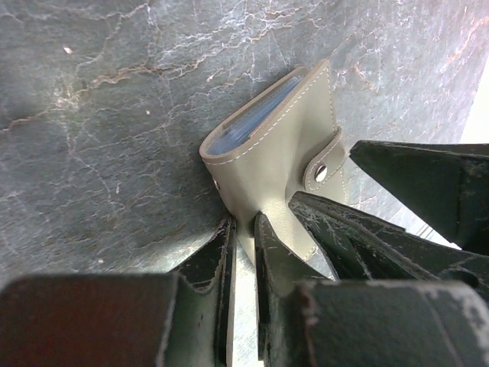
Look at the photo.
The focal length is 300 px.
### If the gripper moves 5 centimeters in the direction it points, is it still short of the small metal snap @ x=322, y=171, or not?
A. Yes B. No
B

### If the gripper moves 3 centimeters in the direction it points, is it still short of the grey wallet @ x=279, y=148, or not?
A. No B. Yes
A

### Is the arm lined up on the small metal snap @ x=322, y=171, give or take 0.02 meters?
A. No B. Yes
A

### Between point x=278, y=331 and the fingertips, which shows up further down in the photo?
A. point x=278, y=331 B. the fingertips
A

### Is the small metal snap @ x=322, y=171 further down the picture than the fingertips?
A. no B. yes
A

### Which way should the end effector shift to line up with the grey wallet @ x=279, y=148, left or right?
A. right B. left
A

